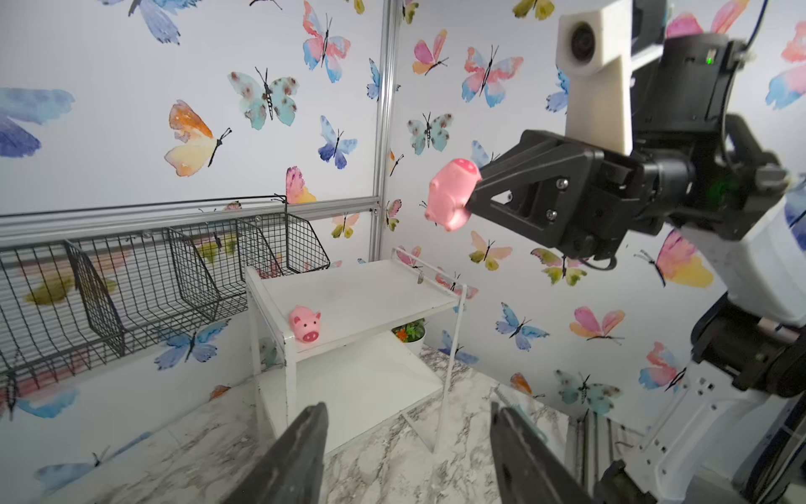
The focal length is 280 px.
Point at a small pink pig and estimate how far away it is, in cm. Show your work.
Pixel: (303, 321)
Edge pixels: (302, 341), (305, 307)
Apparent size = √((305 - 302)² + (341 - 307)²) = 34 px
Real size ≈ 3.7 cm
Distance = focal length × real size / apparent size = 280 × 3.7 / 34 = 30.5 cm
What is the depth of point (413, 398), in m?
0.496
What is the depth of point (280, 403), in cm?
45.3
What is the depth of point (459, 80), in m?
0.726
